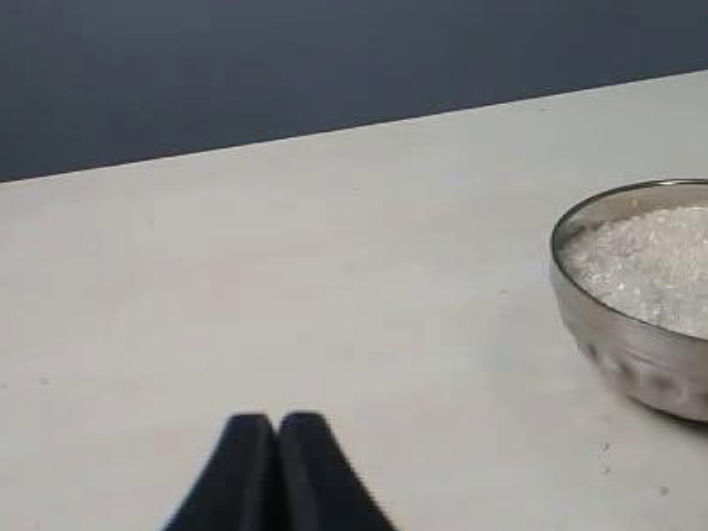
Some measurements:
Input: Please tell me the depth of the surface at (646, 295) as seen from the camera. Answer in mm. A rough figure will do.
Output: 381 mm
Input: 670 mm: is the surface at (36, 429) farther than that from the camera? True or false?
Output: false
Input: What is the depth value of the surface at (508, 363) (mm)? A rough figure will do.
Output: 440 mm
